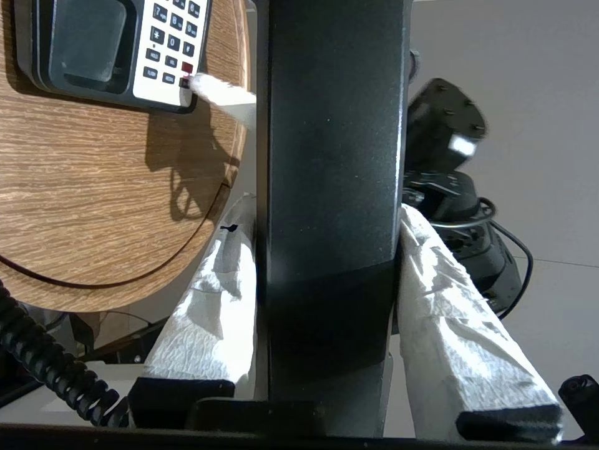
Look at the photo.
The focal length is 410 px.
Tell me the depth offset from the spot at pixel (357, 66) to the spot at pixel (70, 57).
A) 3.1 inches
B) 8.6 inches
C) 5.2 inches
D) 14.3 inches
C)
Tell me the depth offset from the spot at pixel (303, 323) to the spot at pixel (543, 107).
A) 26.3 inches
B) 49.4 inches
A)
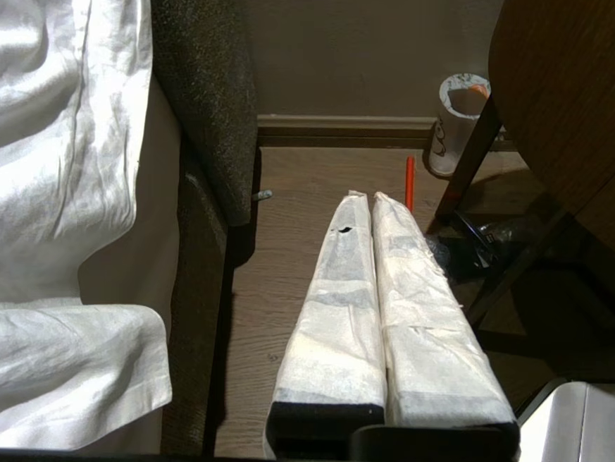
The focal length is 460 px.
Tell me the depth offset from the spot at pixel (563, 35) to the spot at pixel (365, 72).
A) 33.9 inches
B) 19.0 inches
B)
Tell me the depth offset from the spot at pixel (4, 337) to the spot at pixel (575, 441).
A) 9.7 inches
B) 14.7 inches
C) 6.4 inches
D) 4.2 inches
A)
